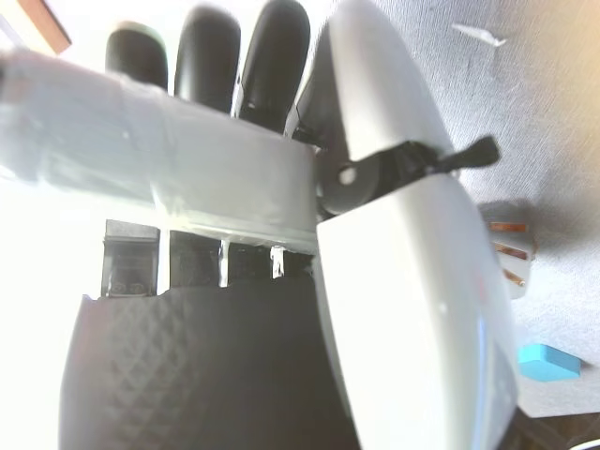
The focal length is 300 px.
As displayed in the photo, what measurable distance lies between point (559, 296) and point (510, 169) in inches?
4.48

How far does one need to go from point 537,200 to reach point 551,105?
0.051m

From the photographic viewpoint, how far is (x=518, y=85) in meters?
0.111

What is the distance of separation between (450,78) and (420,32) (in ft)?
0.073

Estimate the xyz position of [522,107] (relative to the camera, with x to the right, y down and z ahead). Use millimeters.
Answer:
(89, -51, 116)

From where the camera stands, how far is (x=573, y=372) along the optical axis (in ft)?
0.778

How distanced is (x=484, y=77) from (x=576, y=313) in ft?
0.607

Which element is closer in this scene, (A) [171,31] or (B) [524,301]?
(A) [171,31]

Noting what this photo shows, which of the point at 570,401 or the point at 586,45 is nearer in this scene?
the point at 586,45

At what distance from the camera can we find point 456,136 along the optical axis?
138mm

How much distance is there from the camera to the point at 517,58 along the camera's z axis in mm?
104

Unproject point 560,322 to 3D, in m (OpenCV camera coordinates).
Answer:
(0.189, 0.065, 0.210)

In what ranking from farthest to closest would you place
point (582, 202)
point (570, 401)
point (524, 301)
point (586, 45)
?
point (570, 401), point (524, 301), point (582, 202), point (586, 45)

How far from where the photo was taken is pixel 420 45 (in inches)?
4.52

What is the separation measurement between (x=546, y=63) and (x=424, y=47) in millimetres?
43

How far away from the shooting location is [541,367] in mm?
250

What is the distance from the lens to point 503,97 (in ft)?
0.382

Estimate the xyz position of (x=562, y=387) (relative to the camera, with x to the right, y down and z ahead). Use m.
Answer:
(0.276, 0.164, 0.302)

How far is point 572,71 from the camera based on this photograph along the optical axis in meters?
0.100

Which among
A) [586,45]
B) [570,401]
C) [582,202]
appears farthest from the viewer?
[570,401]

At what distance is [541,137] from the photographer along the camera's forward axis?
4.79 inches

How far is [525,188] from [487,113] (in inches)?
1.82

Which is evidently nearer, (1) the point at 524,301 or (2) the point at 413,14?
(2) the point at 413,14
